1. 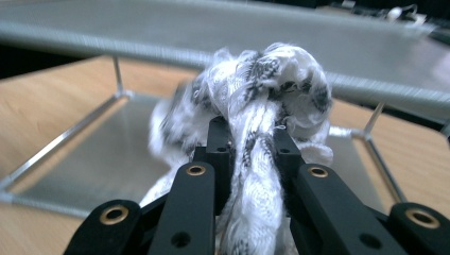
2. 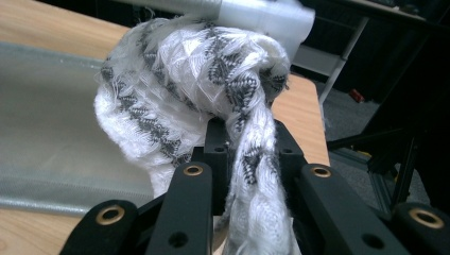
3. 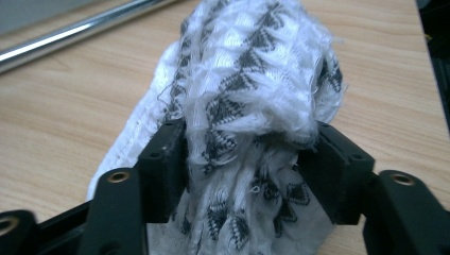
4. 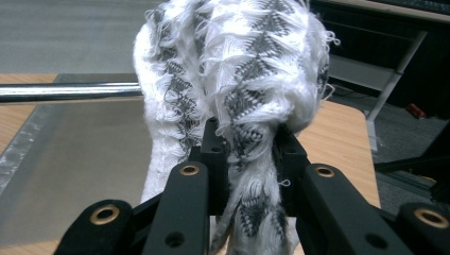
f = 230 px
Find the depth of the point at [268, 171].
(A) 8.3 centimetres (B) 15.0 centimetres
A
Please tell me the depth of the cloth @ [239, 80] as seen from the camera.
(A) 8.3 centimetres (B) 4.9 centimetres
A
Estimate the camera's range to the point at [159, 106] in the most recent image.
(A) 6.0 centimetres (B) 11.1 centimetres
B
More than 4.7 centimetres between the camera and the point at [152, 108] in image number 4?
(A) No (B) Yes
B
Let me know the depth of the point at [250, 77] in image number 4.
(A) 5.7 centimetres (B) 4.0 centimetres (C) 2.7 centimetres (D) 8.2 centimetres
D
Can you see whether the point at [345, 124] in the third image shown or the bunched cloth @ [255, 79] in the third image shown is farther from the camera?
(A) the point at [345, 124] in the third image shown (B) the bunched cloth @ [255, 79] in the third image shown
A
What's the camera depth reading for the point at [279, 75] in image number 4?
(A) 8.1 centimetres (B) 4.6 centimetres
A
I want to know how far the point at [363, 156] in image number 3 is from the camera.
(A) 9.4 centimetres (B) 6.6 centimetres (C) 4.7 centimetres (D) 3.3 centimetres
B
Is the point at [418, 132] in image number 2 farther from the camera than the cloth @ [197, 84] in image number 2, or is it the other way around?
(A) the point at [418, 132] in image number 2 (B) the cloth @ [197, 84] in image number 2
A
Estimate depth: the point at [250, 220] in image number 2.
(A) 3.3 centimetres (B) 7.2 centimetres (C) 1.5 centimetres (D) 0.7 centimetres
B
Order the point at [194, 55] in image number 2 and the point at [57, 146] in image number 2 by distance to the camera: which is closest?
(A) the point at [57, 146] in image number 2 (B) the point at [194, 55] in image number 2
B
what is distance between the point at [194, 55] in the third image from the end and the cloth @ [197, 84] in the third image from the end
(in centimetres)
1.2 centimetres
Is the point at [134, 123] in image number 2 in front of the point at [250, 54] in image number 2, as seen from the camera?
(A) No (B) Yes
A
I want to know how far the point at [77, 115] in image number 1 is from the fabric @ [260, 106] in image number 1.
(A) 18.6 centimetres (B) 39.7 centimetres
B
